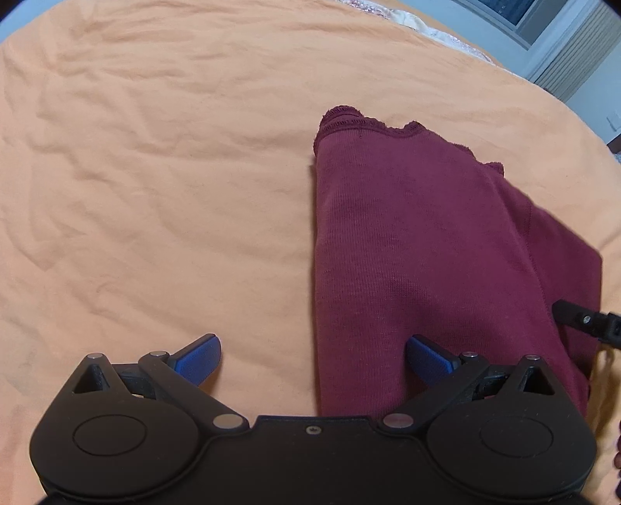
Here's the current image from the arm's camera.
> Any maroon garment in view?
yep
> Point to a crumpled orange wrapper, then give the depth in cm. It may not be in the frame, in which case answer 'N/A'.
N/A
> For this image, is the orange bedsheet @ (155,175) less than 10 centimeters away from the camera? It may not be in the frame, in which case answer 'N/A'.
nope
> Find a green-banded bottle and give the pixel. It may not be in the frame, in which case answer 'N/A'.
N/A
